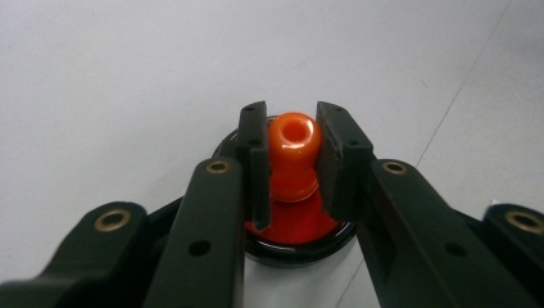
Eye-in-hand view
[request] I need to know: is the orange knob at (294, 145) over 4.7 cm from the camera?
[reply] Yes.
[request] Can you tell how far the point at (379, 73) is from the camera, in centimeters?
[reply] Close to 17 cm.
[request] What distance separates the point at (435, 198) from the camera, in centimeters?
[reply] 6 cm from the camera.
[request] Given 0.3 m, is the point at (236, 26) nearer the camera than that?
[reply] Yes.
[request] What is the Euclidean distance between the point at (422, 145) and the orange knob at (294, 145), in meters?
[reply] Around 0.09 m, point to point.
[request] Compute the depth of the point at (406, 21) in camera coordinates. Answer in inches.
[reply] Roughly 8 in from the viewpoint.
